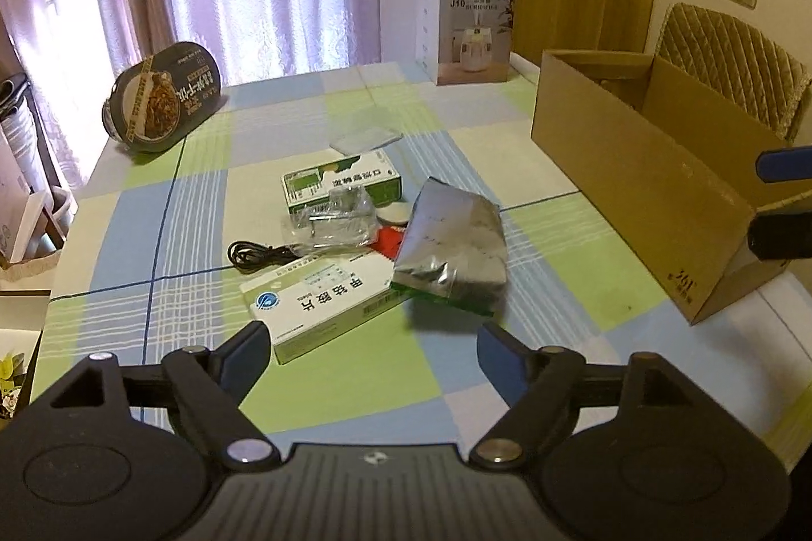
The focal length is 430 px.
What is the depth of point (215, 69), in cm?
61.4
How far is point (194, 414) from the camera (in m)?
0.070
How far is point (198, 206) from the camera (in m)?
0.448
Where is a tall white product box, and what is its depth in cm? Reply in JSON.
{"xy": [472, 27], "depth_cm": 61.8}
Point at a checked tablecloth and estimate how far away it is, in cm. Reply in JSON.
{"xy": [326, 393], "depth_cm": 28.3}
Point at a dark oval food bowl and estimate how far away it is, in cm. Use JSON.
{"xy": [164, 96], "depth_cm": 52.6}
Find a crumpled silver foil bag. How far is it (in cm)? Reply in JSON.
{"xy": [452, 250], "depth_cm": 30.9}
